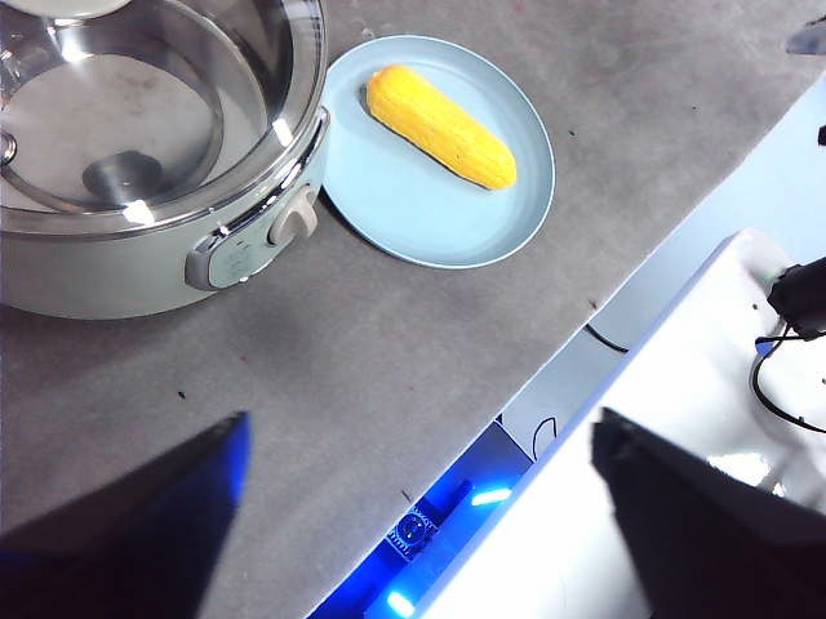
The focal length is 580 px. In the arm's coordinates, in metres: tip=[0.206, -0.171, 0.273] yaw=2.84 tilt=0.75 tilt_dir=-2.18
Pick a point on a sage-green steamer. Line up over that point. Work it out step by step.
Sage-green steamer: pixel (116, 271)
Going straight down, the gripper lands at: (310, 488)
Error right in the image ≈ -0.108 m
Error up in the image ≈ 0.094 m
Image right, in the arm's axes = (cos(yaw), sin(yaw)) = (cos(2.84), sin(2.84)) = (-0.955, 0.297)
Image up, in the arm's axes = (-sin(yaw), cos(yaw)) = (-0.297, -0.955)
Move = error right × image right + error up × image up = -0.108 × (-0.955, 0.297) + 0.094 × (-0.297, -0.955) = (0.075, -0.122) m
Target = tip + move = (0.206, -0.171) + (0.075, -0.122) = (0.281, -0.293) m
Distance to move = √(0.075² + (-0.122)²) = 0.143 m
Already lined up (within 0.02 m)? 0.143 ≥ 0.02, so no
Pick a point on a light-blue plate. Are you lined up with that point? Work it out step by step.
Light-blue plate: pixel (413, 213)
Going straight down, the gripper lands at: (310, 488)
Error right in the image ≈ 0.065 m
Error up in the image ≈ 0.202 m
Image right, in the arm's axes = (cos(yaw), sin(yaw)) = (cos(2.84), sin(2.84)) = (-0.955, 0.297)
Image up, in the arm's axes = (-sin(yaw), cos(yaw)) = (-0.297, -0.955)
Move = error right × image right + error up × image up = 0.065 × (-0.955, 0.297) + 0.202 × (-0.297, -0.955) = (-0.122, -0.174) m
Target = tip + move = (0.206, -0.171) + (-0.122, -0.174) = (0.084, -0.345) m
Distance to move = √((-0.122)² + (-0.174)²) = 0.213 m
Lined up (within 0.02 m)? 0.213 ≥ 0.02, so no
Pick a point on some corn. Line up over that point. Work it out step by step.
Corn: pixel (440, 125)
Going straight down, the gripper lands at: (310, 488)
Error right in the image ≈ 0.079 m
Error up in the image ≈ 0.265 m
Image right, in the arm's axes = (cos(yaw), sin(yaw)) = (cos(2.84), sin(2.84)) = (-0.955, 0.297)
Image up, in the arm's axes = (-sin(yaw), cos(yaw)) = (-0.297, -0.955)
Move = error right × image right + error up × image up = 0.079 × (-0.955, 0.297) + 0.265 × (-0.297, -0.955) = (-0.154, -0.230) m
Target = tip + move = (0.206, -0.171) + (-0.154, -0.230) = (0.052, -0.401) m
Distance to move = √((-0.154)² + (-0.230)²) = 0.277 m
Already lined up (within 0.02 m)? 0.277 ≥ 0.02, so no
